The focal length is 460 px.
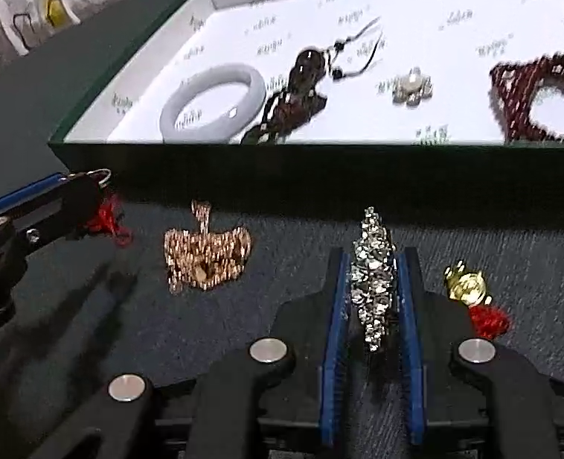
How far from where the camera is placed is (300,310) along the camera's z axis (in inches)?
3.97

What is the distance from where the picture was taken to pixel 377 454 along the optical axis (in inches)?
5.04

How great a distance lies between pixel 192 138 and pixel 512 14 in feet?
0.668

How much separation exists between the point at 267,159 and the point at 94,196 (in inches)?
2.87

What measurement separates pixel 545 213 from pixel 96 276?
0.684 feet

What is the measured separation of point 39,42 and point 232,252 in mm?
1021

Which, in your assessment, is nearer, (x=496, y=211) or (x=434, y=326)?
(x=434, y=326)

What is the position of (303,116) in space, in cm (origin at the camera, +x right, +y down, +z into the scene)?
(1.0, -5.7, 22.9)

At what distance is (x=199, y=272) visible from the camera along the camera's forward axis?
0.194 metres

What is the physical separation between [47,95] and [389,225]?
0.407 meters

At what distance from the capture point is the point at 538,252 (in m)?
0.144

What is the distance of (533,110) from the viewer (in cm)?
17.8

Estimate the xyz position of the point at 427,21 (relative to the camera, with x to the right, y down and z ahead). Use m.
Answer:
(0.087, -0.127, 0.251)

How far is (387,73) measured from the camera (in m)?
0.233

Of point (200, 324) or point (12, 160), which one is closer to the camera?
point (200, 324)

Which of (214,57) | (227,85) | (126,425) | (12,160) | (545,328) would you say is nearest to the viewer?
(126,425)

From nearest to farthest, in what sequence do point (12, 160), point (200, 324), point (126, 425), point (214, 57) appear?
1. point (126, 425)
2. point (200, 324)
3. point (214, 57)
4. point (12, 160)

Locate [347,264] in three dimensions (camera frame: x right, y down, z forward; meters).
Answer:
(0.016, 0.009, 0.117)

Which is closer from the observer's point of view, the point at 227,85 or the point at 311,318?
the point at 311,318

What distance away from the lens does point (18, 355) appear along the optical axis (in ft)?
0.689

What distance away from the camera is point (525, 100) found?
171 mm

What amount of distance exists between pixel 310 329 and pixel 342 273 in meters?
0.023

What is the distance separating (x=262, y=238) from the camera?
19.8 centimetres
